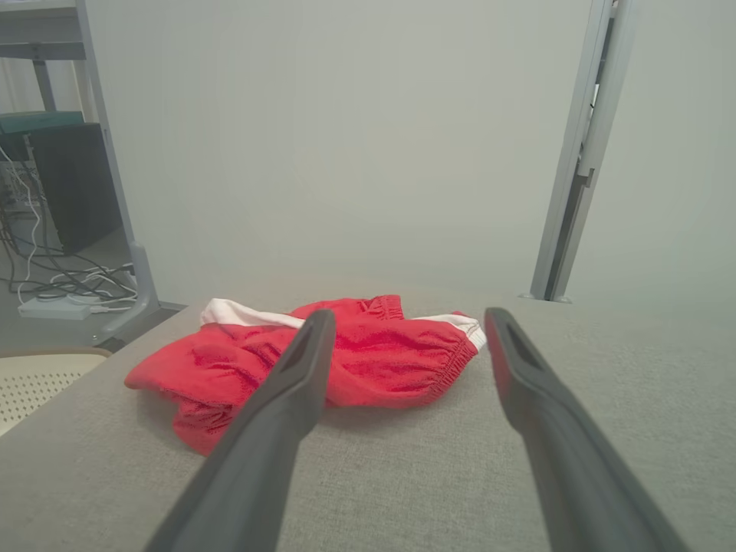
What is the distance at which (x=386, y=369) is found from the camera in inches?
10.01

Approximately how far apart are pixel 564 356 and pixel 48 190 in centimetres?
175.8

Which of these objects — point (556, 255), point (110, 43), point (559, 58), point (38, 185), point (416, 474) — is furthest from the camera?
point (38, 185)

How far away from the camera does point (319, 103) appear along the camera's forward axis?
0.744 metres

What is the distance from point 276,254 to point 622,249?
2.428ft

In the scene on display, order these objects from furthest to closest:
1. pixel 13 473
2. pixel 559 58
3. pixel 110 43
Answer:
pixel 110 43, pixel 559 58, pixel 13 473

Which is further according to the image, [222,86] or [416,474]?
[222,86]

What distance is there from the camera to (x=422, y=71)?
66.8cm

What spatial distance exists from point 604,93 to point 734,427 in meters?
0.572

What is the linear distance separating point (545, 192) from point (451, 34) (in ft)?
1.046

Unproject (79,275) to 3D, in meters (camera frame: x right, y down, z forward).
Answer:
(-0.988, 0.001, 1.391)

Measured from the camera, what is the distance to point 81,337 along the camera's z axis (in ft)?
3.520

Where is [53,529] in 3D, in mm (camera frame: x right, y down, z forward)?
(-173, 139, 210)

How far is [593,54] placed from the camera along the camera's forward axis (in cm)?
58.3

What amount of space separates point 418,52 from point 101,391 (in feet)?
2.171

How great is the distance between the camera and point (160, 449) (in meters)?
0.254

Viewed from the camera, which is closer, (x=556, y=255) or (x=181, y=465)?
(x=181, y=465)

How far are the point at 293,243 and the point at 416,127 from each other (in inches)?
14.66

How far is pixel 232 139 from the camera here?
828 mm

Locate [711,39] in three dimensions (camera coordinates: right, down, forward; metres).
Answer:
(0.538, -0.379, 0.522)

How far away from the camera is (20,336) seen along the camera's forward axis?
1072mm

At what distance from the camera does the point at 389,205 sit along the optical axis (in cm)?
77.8

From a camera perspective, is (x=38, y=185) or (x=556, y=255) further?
(x=38, y=185)
